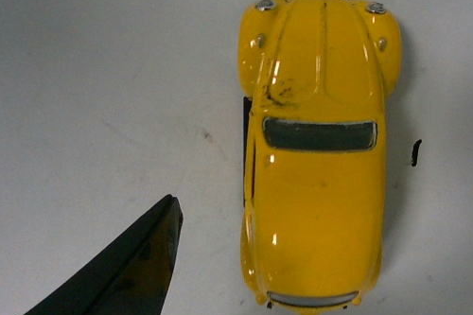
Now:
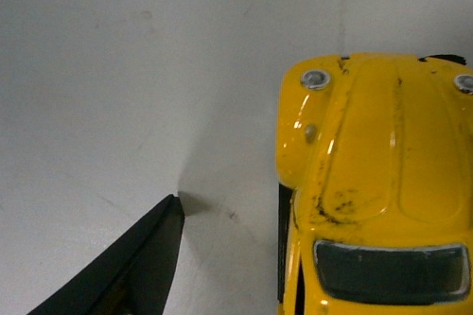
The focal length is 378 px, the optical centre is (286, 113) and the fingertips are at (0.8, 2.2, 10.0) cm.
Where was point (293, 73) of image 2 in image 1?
[251, 4]
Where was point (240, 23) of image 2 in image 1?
out of view
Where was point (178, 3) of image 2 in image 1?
out of view
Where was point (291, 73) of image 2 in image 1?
[250, 5]
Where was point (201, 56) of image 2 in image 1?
[185, 2]
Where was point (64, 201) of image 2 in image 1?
[71, 124]
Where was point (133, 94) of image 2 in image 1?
[132, 33]
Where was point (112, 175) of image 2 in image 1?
[111, 101]
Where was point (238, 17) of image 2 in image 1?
out of view
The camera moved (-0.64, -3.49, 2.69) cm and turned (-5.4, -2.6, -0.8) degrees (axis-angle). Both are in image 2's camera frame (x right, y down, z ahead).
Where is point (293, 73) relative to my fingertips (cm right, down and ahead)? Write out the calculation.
Match in image 1: (251, 4)
Lens distortion: small
Without the rotation = (251, 4) rotated by (5.4, 2.6, 0.8) degrees = (269, -36)
Parallax in y = -36 - 73 = -109 px
Pixels from centre = -36 - 113 = -149 px
Depth = (focal length * move down - pixels from centre * move ahead) / parallax = (378 * (-3.49) - (-149) * 2.69) / (-109) = (-1319.22 - (-400.81)) / (-109) = -918.41 / (-109) = 8.4 cm
Right of the camera = (x - centre x) * depth / focal length = (293 - 286) * 8.4 / 378 = 0.2 cm
Down from the camera = (y - centre y) * depth / focal length = (73 - 113) * 8.4 / 378 = -0.9 cm
From the fingertips = (right, down, depth) - fingertips = (0.2, -0.9, 8.4) - (0.8, 2.2, 10.0) = (-0.6, -3.1, -1.6) cm
Between the fingers? no
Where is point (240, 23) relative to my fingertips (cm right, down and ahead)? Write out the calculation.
Match in image 1: out of view, so can't triangulate
Depth by eye ≈ 9.6 cm
Right of the camera = (x - centre x) * depth / focal length = (240 - 286) * 9.6 / 378 = -1.2 cm
Down from the camera = (y - centre y) * depth / focal length = (23 - 113) * 9.6 / 378 = -2.3 cm
From the fingertips = (right, down, depth) - fingertips = (-1.2, -2.3, 9.6) - (0.8, 2.2, 10.0) = (-2.0, -4.5, -0.4) cm
Between the fingers? no
